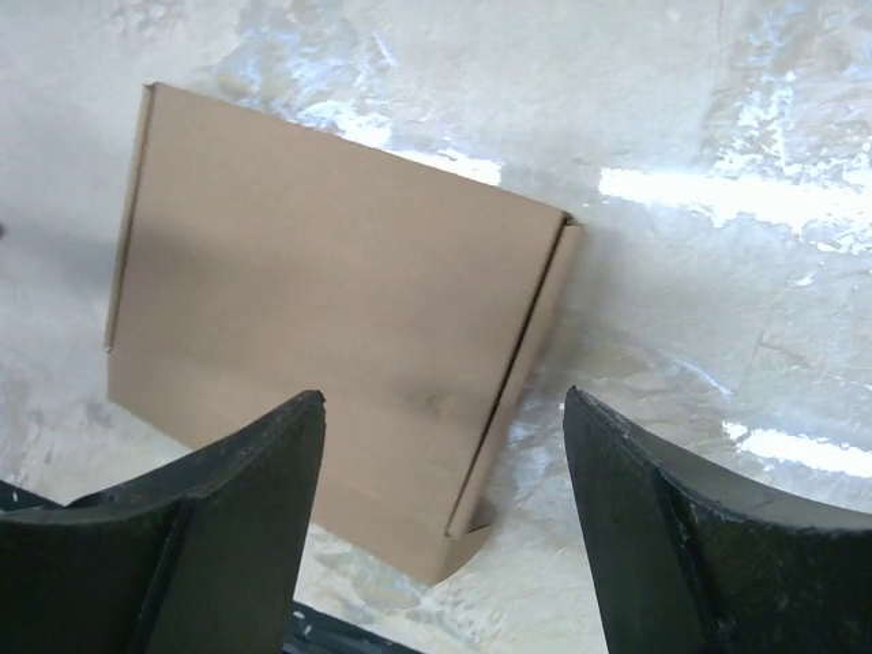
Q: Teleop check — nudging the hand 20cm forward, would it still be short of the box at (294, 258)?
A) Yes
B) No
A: B
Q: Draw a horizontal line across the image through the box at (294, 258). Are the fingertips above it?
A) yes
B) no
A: B
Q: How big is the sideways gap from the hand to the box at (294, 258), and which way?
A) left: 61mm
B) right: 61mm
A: A
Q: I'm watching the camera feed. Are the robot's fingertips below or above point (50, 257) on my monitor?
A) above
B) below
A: B
